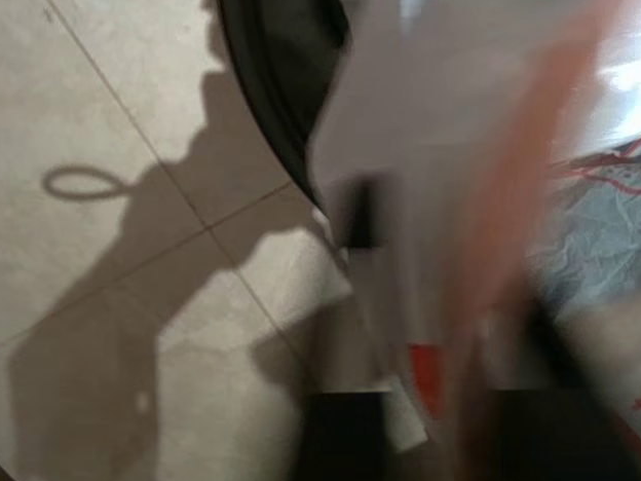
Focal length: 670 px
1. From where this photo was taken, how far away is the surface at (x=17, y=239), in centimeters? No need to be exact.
55 centimeters
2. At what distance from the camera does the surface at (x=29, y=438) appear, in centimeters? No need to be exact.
63 centimeters
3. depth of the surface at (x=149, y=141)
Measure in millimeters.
517 millimeters
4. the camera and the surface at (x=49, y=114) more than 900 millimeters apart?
No
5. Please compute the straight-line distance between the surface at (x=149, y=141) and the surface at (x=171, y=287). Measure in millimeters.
125 millimeters
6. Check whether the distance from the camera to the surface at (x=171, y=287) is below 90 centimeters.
Yes
